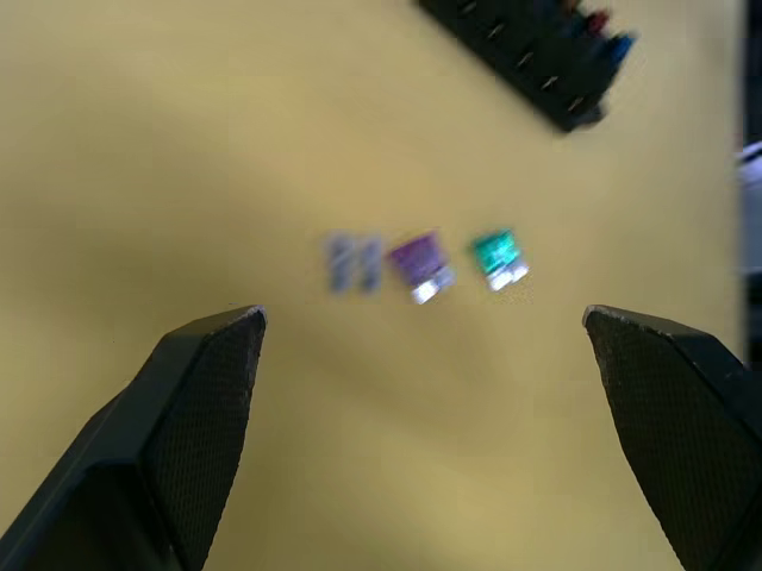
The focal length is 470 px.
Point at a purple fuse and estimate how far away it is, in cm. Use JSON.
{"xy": [419, 261], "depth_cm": 15.5}
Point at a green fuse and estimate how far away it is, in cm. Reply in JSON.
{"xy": [498, 255], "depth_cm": 17.0}
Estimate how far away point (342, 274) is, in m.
0.141
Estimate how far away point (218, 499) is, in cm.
7.3
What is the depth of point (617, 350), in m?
0.089
